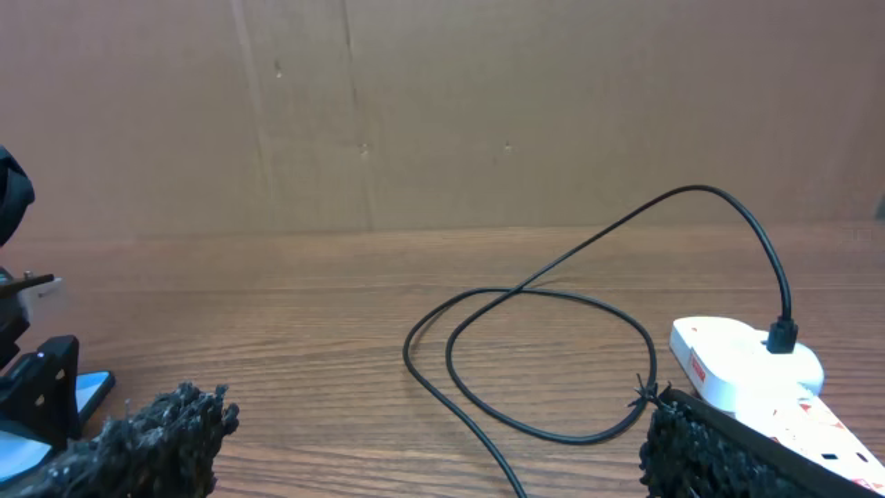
What left-right shift would put the TCP in line with the socket at (747, 363)? Measure in centimetres. Use a full sentence. -> The left-right offset of the socket at (747, 363) with respect to the end effector is 21 centimetres right.
